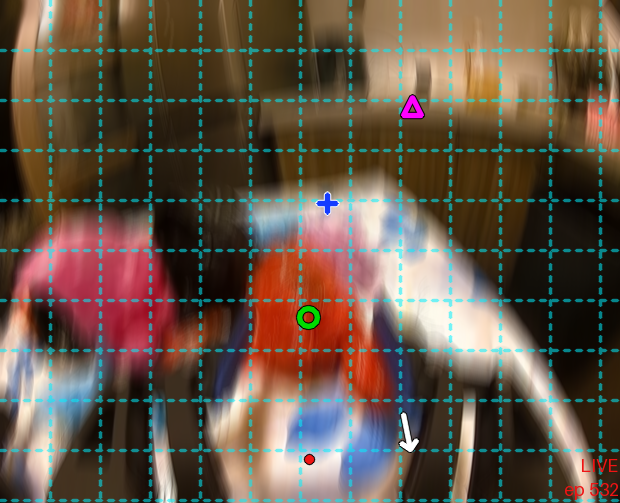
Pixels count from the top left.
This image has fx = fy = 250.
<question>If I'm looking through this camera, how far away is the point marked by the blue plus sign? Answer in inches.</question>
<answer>15.3</answer>
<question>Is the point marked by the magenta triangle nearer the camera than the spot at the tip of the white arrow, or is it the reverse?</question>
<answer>spot at the tip of the white arrow</answer>
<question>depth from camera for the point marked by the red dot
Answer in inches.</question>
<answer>3.8</answer>
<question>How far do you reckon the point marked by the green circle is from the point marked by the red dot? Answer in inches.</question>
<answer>3.1</answer>
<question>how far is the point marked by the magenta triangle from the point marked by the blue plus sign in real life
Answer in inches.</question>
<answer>18.0</answer>
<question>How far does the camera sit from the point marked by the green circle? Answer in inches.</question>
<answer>4.6</answer>
